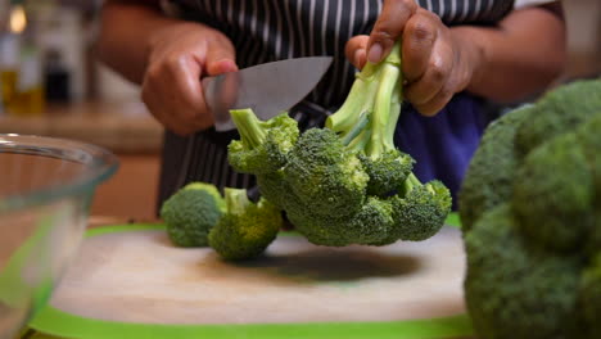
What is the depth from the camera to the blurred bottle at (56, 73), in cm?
297.5
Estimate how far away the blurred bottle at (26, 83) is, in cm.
259.4
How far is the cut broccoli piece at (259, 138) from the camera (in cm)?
81.2
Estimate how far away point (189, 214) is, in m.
0.968
